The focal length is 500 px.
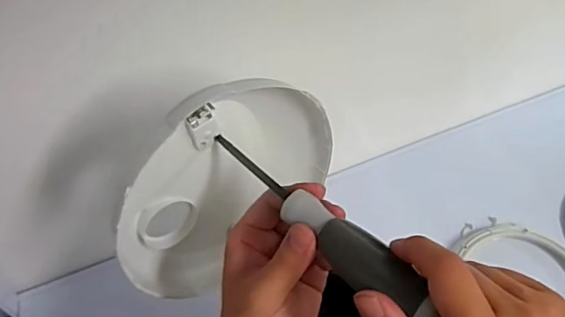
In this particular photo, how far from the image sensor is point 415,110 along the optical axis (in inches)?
30.90

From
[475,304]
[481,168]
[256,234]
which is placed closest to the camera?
[475,304]

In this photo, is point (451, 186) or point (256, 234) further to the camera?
point (451, 186)

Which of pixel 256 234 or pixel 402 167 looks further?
pixel 402 167

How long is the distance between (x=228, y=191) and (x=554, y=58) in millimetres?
648

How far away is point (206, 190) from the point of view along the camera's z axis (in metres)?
0.430

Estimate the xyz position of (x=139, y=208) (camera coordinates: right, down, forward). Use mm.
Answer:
(-112, 37, 407)

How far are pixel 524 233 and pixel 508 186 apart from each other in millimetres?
91

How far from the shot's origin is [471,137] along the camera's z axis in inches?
31.17

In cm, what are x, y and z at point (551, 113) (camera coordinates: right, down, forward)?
(45.8, -7.9, 82.3)

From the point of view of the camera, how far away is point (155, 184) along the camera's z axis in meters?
0.400

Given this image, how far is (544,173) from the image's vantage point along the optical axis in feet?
2.486

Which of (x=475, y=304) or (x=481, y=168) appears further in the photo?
(x=481, y=168)

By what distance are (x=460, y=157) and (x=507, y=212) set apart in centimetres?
10.6

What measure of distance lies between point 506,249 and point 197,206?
444 mm

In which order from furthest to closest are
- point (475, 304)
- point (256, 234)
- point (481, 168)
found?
point (481, 168)
point (256, 234)
point (475, 304)

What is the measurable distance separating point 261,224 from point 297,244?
5.4cm

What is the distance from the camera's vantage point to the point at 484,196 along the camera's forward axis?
756 millimetres

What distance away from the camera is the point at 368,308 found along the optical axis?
0.868ft

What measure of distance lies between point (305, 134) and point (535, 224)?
1.431ft

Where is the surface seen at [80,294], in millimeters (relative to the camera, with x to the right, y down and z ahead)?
(-266, 176, 703)

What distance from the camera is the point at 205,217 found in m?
0.446

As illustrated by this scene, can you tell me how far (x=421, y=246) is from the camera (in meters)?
0.271
